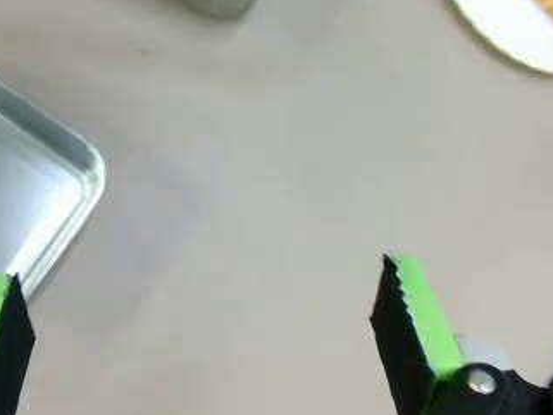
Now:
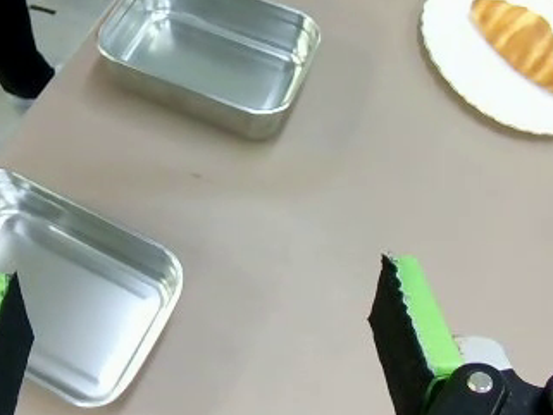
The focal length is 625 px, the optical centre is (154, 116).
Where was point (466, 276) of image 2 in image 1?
[423, 213]
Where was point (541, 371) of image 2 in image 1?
[482, 334]
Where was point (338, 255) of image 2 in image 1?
[287, 166]
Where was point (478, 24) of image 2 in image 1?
out of view
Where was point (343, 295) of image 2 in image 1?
[285, 212]
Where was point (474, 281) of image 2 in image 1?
[431, 221]
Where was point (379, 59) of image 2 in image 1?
out of view
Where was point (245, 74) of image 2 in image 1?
out of view
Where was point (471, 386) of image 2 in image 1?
on the gripper
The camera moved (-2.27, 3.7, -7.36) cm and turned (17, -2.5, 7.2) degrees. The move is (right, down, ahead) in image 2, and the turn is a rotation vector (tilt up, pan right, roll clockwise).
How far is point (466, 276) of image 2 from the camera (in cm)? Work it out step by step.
Match in image 1: (423, 213)
Lens distortion: too large to triangulate
Depth ~ 46.9 cm
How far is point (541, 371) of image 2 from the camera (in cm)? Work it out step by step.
Match in image 1: (482, 334)
Lens distortion: too large to triangulate
Depth ~ 41.6 cm
